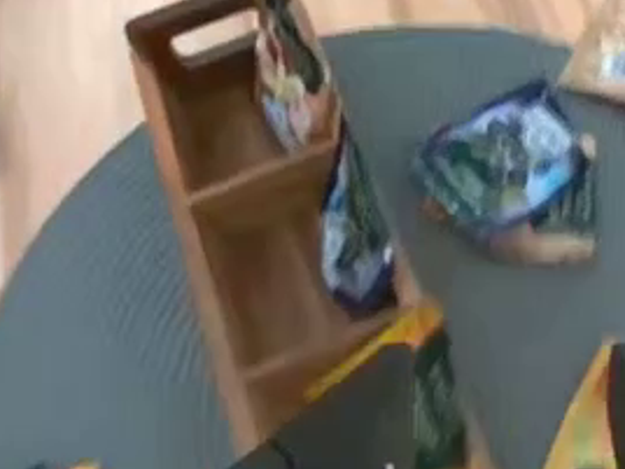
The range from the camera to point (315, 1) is 15.8 in.
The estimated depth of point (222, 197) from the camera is 12.2 in.
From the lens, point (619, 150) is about 12.7 in away.
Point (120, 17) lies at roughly 16.9 in from the camera.
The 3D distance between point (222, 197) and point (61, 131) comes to 5.3 in.
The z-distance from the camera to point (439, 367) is 9.5 in.
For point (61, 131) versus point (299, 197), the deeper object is point (61, 131).
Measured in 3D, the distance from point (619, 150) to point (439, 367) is 5.9 in.
